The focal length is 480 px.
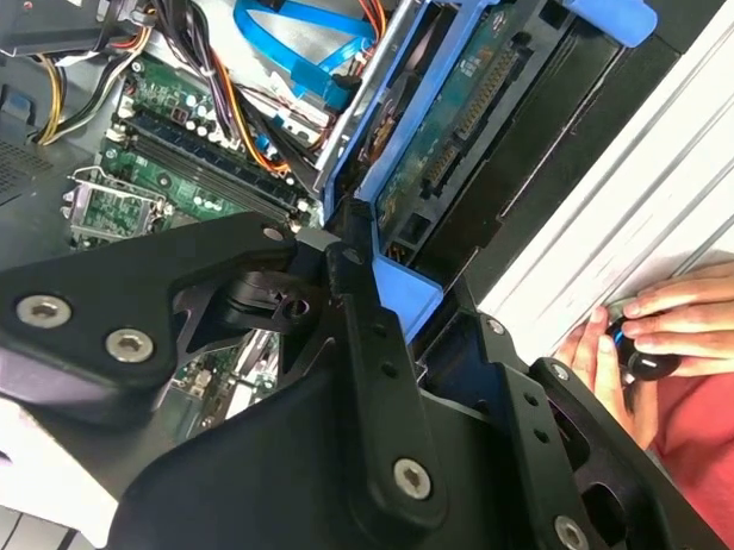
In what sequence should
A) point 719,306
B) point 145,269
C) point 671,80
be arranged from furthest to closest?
point 719,306 → point 671,80 → point 145,269

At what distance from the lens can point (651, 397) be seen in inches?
17.86

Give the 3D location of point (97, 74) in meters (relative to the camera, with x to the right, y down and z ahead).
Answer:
(-0.199, -0.148, 0.344)

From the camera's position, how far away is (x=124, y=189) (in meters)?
0.378

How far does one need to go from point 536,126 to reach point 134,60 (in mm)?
323

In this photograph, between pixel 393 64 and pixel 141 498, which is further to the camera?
pixel 393 64

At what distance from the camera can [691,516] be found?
86 mm

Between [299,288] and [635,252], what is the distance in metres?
0.403

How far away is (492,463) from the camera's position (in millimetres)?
81

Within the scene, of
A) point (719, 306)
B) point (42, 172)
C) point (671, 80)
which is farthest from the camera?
point (719, 306)

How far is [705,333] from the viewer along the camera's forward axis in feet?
1.240

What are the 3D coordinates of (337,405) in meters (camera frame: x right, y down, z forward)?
(-0.005, 0.021, 0.076)

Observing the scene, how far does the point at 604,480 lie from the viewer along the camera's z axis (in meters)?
0.096

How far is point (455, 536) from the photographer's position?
6.5 cm

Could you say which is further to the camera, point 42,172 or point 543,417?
point 42,172

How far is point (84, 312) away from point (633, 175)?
1.378 feet

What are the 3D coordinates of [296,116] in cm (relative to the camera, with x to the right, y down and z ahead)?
(-4.6, -10.4, 30.7)

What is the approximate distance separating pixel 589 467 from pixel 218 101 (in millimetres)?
282

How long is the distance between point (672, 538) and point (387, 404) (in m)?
0.055

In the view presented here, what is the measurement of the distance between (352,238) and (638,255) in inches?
15.17

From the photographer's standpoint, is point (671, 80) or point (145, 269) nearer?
point (145, 269)

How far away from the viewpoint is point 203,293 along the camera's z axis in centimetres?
9.3

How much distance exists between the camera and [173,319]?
0.243 feet
